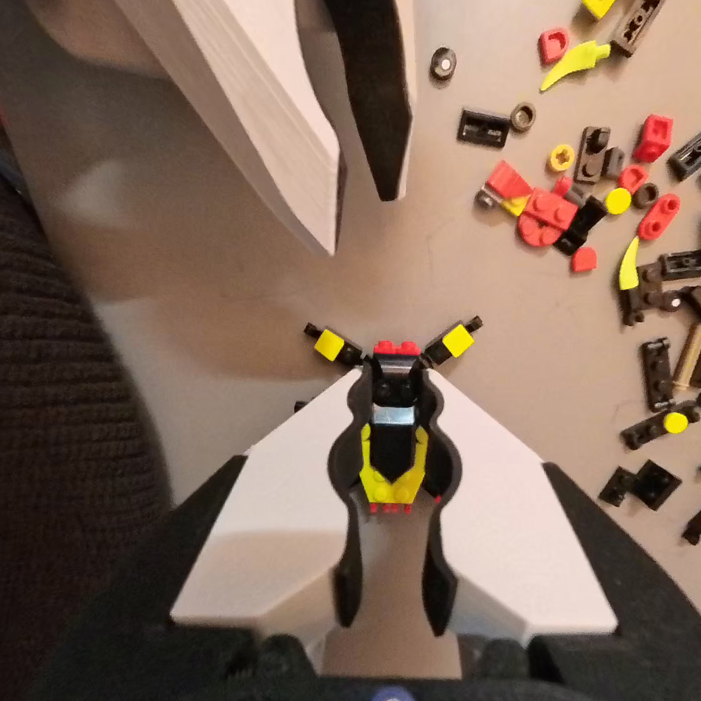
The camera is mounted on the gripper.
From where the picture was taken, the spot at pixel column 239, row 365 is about 176 millimeters away.
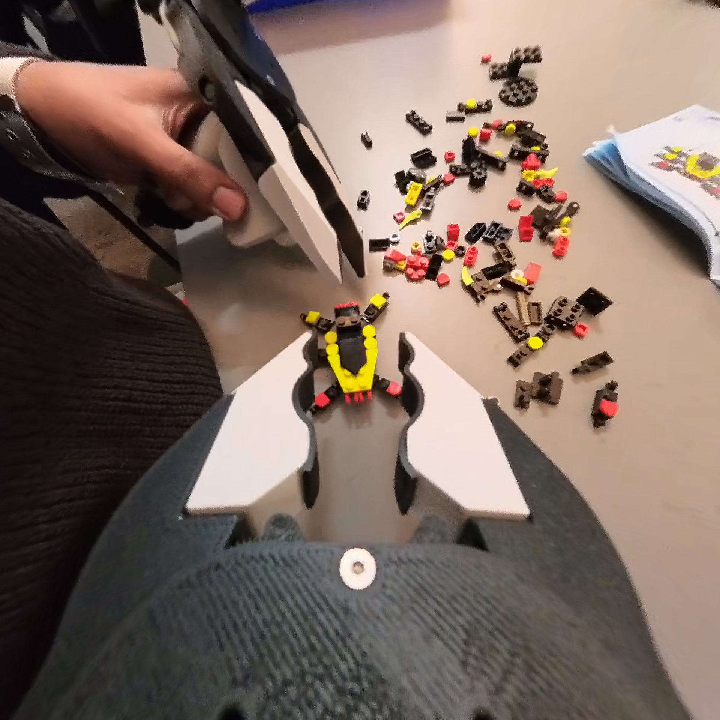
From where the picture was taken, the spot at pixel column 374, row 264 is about 229 millimeters away.
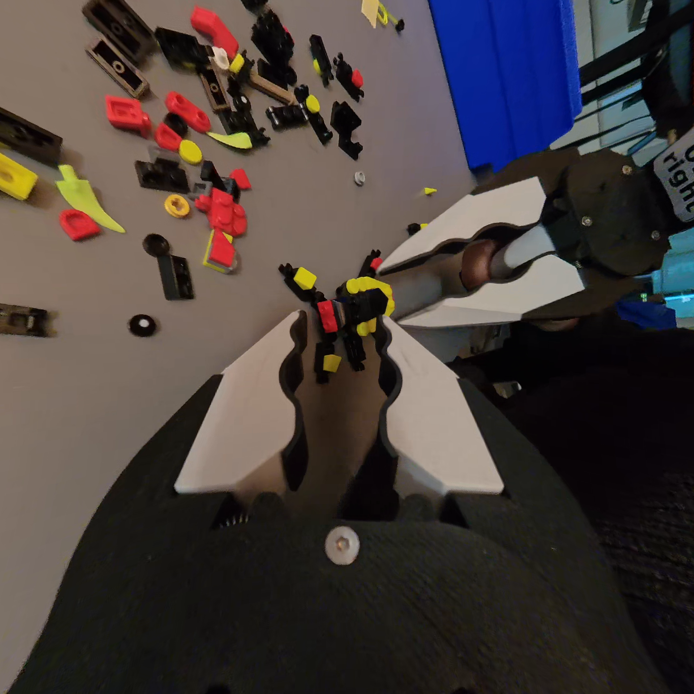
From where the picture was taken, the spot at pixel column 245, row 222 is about 131 millimeters away.
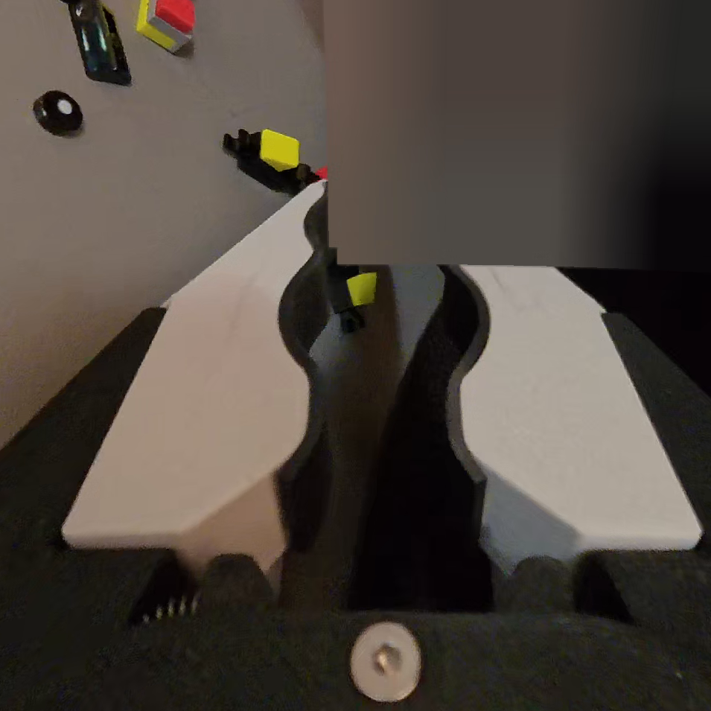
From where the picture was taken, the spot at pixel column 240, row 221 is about 147 millimeters away.
